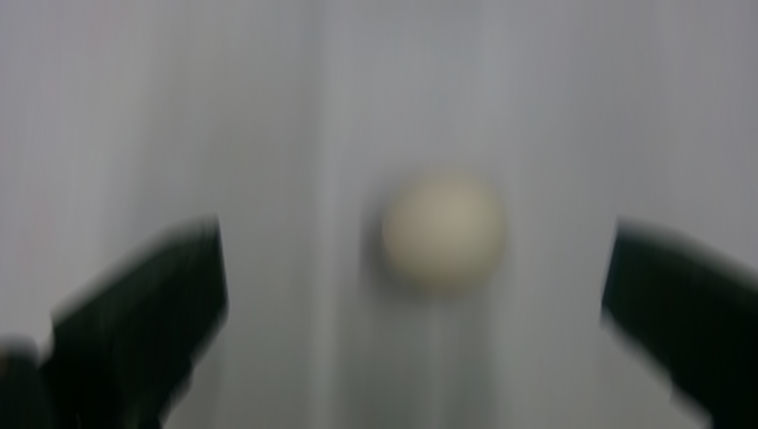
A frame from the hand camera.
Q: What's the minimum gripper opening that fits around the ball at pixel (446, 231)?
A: 3.7 centimetres.
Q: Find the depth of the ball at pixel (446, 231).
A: 11.0 centimetres.
